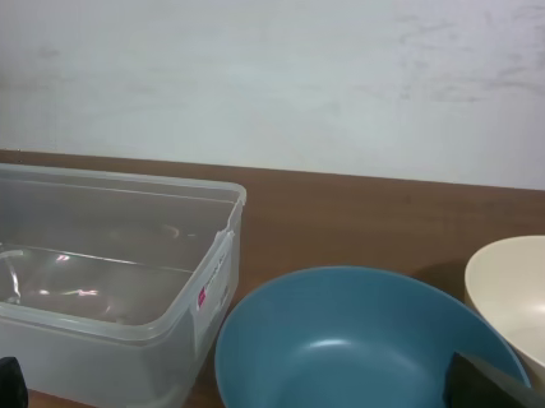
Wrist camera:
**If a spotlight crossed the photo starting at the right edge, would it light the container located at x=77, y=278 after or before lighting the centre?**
After

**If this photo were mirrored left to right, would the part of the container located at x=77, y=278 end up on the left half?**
No

